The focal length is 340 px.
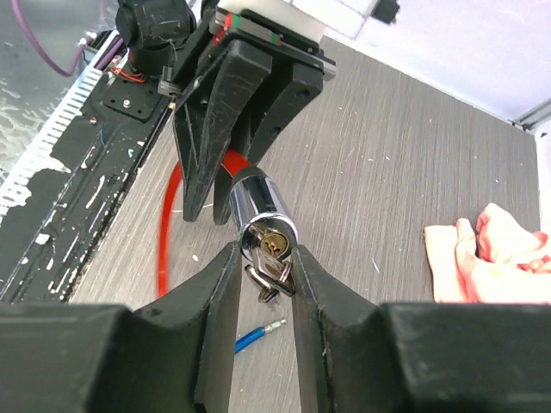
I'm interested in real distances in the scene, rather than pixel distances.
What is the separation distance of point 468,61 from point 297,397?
0.721 meters

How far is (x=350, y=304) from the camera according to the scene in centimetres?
8.1

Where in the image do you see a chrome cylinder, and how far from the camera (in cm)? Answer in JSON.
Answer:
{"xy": [261, 214], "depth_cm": 13.5}

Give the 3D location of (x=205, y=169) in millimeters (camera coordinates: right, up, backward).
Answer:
(-42, 26, -215)

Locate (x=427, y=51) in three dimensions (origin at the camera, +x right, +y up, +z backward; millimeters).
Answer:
(329, 335, -704)

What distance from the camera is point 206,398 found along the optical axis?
0.240 feet

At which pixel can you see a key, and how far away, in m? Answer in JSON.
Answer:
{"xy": [274, 275], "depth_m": 0.128}

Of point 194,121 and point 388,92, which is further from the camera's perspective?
point 388,92

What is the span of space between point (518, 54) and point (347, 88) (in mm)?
355

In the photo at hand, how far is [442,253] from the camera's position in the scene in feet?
1.775

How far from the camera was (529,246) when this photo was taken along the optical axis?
20.29 inches

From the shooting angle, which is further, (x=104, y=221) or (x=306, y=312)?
(x=104, y=221)

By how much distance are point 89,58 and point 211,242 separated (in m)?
0.341

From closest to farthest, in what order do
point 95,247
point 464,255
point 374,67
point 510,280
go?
point 95,247
point 510,280
point 464,255
point 374,67

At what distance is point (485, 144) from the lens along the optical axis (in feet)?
2.253

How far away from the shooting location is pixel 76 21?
1.730ft

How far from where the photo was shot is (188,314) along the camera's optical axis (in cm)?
7.2

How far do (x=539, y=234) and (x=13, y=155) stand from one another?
798mm

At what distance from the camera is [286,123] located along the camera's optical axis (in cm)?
21.2
